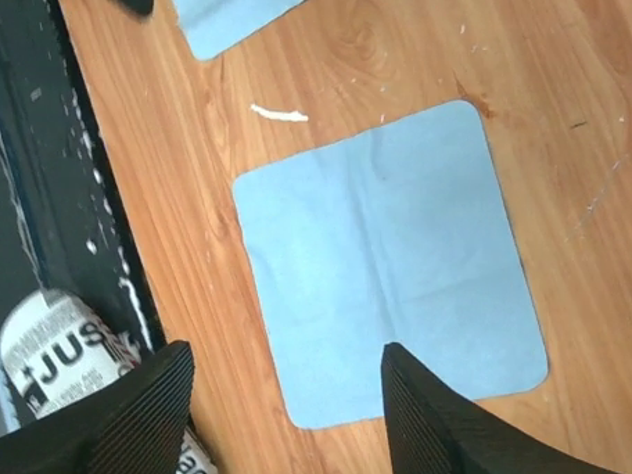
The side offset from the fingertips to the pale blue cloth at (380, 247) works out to 0.042 m right.
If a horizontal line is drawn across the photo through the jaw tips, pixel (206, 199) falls above it.
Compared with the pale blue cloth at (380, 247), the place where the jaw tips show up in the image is lower.
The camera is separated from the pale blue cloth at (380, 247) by 0.298 m.
